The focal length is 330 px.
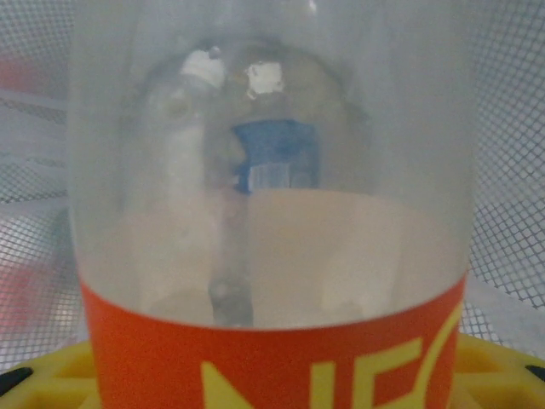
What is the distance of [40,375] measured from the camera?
0.06 m

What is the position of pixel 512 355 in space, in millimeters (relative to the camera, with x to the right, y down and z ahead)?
(47, 29, 64)

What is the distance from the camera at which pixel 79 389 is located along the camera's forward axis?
58 millimetres

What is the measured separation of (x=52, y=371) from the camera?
0.06 meters

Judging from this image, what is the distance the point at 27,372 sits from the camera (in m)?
0.06

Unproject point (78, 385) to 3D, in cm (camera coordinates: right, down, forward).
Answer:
(-3.5, 3.2, 5.9)

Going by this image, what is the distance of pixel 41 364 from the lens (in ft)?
0.21

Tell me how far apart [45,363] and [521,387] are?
0.288ft

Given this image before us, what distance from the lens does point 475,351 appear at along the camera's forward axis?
0.217 feet

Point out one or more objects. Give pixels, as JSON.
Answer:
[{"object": "clear orange-labelled plastic bottle", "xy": [272, 362]}]

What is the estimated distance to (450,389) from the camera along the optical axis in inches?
2.29

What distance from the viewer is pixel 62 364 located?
0.214 ft
